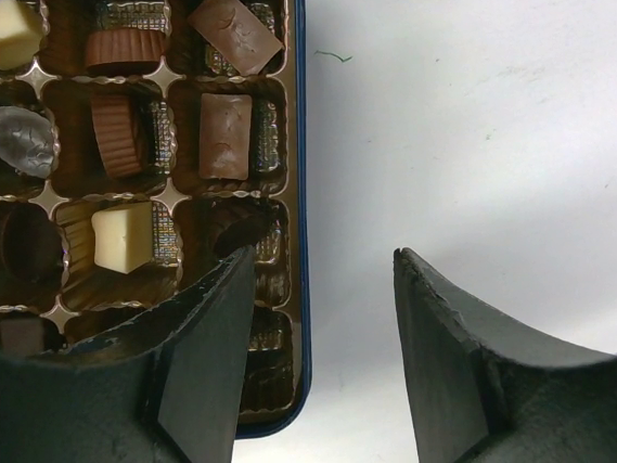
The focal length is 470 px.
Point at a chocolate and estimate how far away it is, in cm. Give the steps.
Position in the image: (230, 26)
Edges: (204, 1), (267, 63)
Size in pixels = sqrt((267 - 204)**2 + (63 - 1)**2) = 88 px
Real size ~ 3.5 cm
Depth = focal length * real size / size in pixels = 470 * 3.5 / 88 = 18.7 cm
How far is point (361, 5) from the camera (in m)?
0.215
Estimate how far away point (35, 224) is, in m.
0.195
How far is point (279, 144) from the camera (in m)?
0.212
